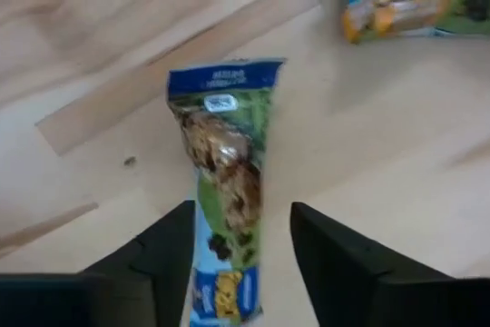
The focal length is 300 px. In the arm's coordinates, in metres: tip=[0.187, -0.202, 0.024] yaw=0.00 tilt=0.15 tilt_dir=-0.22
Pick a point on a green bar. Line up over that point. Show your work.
Green bar: pixel (223, 182)
Spot straight below the gripper: (248, 217)
Offset right in the image ≈ -0.010 m
Offset up in the image ≈ 0.018 m
Image right, in the arm's axes = (cos(yaw), sin(yaw)) = (cos(0.00), sin(0.00)) = (1.000, 0.000)
Image up, in the arm's axes = (-sin(yaw), cos(yaw)) = (0.000, 1.000)
Move = offset right · image right + offset up · image up = -0.010 · (1.000, 0.000) + 0.018 · (0.000, 1.000) = (-0.010, 0.018) m
Goal = tip + move = (0.187, -0.202) + (-0.010, 0.018) = (0.177, -0.184) m
Length of the move = √((-0.010)² + 0.018²) = 0.021 m
Lined up before moving (within 0.02 m)? 0.021 ≥ 0.02, so no
